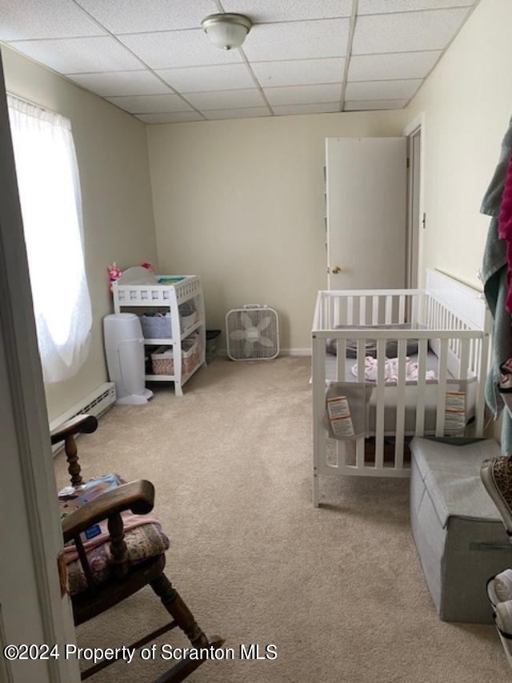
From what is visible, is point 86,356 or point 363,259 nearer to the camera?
point 86,356

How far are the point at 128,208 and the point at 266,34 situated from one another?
209 cm

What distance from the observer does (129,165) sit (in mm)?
4398

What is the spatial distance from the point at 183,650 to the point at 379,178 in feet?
12.6

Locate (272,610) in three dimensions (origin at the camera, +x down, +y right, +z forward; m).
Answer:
(0.92, 0.06, 1.75)

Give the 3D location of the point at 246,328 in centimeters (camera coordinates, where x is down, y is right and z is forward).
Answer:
(-12, -10, 500)

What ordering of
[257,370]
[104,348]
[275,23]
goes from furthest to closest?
1. [257,370]
2. [104,348]
3. [275,23]

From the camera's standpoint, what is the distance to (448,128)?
10.0 ft

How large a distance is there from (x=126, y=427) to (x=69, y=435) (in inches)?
64.5

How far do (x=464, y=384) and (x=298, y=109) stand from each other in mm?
3218

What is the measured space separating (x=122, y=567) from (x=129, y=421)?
2200 millimetres

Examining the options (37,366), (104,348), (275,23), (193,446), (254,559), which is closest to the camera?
(37,366)

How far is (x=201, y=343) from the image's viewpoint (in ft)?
15.5

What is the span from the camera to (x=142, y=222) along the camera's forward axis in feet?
15.3

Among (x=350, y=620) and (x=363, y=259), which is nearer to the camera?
(x=350, y=620)

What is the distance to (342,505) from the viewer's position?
237 cm

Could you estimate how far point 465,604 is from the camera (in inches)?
65.0

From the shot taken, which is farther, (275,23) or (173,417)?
(173,417)

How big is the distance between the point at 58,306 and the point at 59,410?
0.66 meters

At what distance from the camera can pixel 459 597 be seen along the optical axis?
165cm

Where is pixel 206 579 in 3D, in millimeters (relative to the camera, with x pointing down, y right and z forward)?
(887, -187, 1914)

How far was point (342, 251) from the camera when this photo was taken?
450 centimetres

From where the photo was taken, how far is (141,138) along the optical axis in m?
4.68
